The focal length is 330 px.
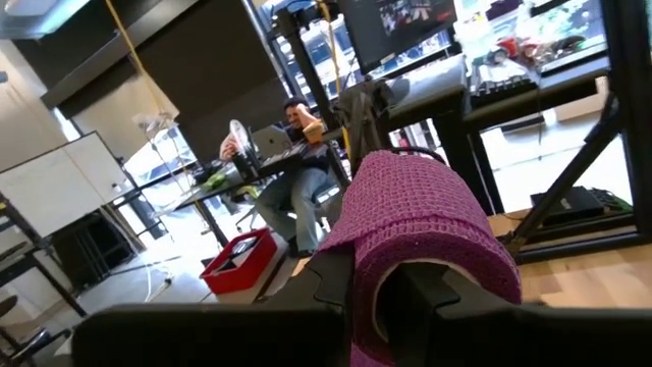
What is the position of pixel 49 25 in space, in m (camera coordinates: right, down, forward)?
(-2.718, -1.562, 3.169)

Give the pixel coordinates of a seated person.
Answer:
(295, 174)

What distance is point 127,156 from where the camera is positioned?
398.7cm

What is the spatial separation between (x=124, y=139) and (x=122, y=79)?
712 mm

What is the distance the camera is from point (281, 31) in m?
1.007

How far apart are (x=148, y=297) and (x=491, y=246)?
374.9 cm

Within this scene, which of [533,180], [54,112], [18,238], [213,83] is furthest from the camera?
[54,112]

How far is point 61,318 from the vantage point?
3443 mm

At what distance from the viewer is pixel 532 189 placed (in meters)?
2.036

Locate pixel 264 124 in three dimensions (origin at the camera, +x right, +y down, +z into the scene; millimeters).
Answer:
(-681, -652, 3471)

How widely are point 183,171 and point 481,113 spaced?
368.0 centimetres

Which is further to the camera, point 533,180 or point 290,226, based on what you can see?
point 290,226

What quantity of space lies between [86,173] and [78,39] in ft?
4.844

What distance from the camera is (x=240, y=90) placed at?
11.101 ft

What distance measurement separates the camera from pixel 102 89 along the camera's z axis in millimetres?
3687

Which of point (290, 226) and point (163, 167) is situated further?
point (163, 167)

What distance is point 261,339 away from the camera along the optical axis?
0.115 feet

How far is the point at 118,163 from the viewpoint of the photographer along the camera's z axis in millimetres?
4066
